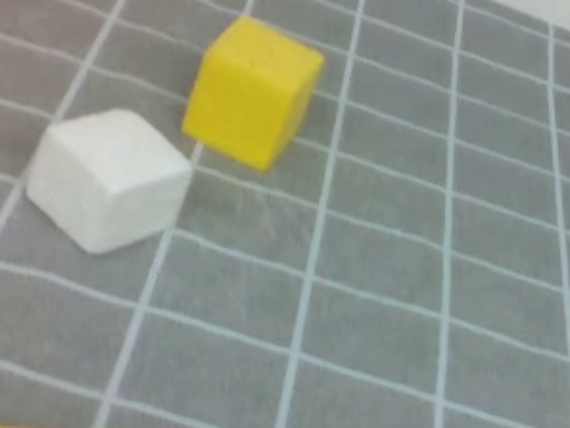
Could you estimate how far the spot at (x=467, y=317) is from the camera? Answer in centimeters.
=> 40.4
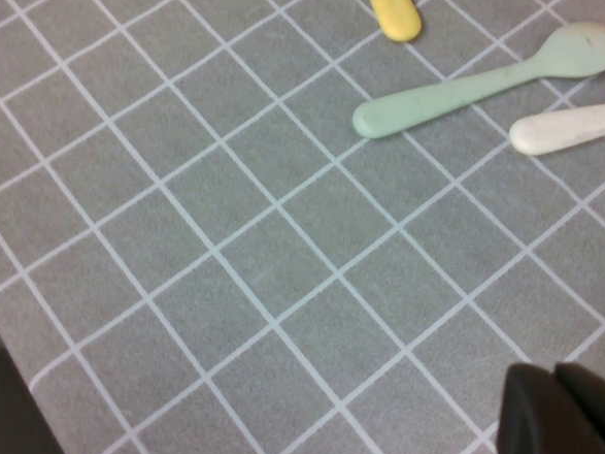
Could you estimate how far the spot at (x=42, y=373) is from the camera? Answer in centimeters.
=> 28.8
